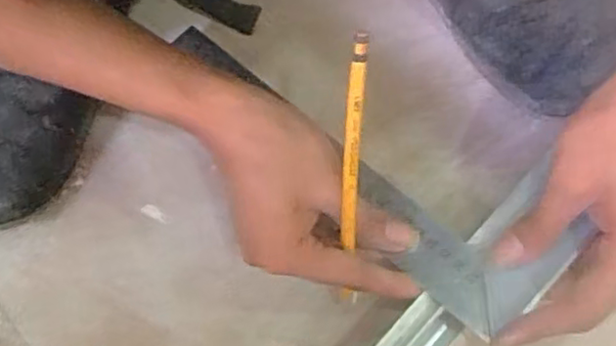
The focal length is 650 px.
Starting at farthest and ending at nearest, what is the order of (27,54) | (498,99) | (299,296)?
1. (498,99)
2. (299,296)
3. (27,54)

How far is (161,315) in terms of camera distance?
41.4 cm

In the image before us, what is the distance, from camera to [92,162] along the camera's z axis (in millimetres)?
459

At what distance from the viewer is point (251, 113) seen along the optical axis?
34.2cm

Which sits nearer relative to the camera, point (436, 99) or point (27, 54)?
point (27, 54)

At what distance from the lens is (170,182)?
447 mm

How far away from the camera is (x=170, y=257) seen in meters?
0.429

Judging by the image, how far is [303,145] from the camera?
348 mm

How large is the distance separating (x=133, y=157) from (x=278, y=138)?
156mm

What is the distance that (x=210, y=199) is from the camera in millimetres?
441

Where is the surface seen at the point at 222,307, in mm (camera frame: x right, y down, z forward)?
(-54, 85, 414)

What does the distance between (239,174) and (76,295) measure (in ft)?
0.528

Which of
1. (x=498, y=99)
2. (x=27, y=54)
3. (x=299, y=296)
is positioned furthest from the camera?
(x=498, y=99)

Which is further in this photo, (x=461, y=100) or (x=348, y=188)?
(x=461, y=100)

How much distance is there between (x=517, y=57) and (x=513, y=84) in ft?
0.060

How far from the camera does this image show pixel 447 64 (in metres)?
0.477

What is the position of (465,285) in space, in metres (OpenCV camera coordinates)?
(0.091, 0.065, 0.375)

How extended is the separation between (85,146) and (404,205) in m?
0.227

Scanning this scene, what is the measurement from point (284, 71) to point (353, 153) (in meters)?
0.168

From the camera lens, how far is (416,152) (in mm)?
461

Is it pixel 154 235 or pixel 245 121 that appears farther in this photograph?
pixel 154 235

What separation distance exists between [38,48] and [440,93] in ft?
0.890

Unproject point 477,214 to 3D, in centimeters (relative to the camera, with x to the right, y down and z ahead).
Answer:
(11.4, 2.8, 43.6)
